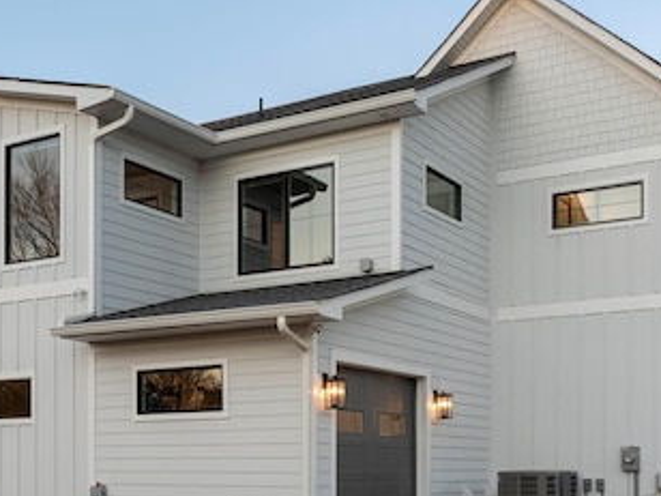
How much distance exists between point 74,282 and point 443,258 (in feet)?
17.3

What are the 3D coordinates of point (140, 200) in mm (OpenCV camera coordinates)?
(-2667, -667, 13887)

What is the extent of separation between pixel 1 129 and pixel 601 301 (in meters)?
9.10

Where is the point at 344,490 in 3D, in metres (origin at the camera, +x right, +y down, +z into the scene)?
(0.16, 2.92, 12.10)

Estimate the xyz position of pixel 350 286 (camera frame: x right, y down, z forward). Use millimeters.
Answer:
(235, 471, 12302)

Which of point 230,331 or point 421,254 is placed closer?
point 230,331

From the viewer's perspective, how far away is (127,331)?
11929 millimetres

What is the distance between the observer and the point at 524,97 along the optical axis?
1629 centimetres

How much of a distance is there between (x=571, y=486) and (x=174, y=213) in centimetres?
688

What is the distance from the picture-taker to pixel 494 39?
16.8m

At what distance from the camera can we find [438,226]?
47.8 feet

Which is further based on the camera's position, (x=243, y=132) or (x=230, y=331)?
(x=243, y=132)

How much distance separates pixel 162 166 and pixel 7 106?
7.80ft

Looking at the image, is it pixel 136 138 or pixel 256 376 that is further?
pixel 136 138

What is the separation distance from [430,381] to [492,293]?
8.19 feet

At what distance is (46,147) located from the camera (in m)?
13.6

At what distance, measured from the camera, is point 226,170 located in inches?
584

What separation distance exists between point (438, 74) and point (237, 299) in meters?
5.38

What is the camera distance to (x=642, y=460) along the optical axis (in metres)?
14.6

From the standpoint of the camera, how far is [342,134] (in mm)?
13952

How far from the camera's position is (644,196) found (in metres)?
15.2
